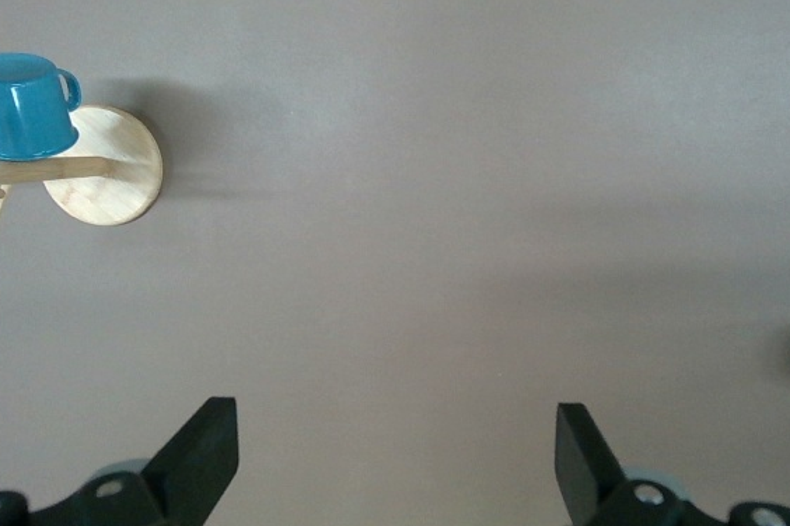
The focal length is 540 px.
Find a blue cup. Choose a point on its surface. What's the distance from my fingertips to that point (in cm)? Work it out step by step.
Where the fingertips would meet: pixel (397, 433), depth ≈ 16.4 cm
Blue cup: pixel (27, 104), depth ≈ 44.4 cm
Forward = object depth - fingertip depth = 44.4 - 16.4 = 28.0 cm
Right of the fingertips ≈ -32.3 cm
Down from the fingertips ≈ -16.5 cm
Straight-line distance = sqrt(forward^2 + right^2 + down^2) = sqrt(28.0^2 + (-32.3)^2 + (-16.5)^2) = 45.8 cm
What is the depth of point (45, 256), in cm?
61.4
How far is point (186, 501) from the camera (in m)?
0.121
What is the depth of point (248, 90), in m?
0.587
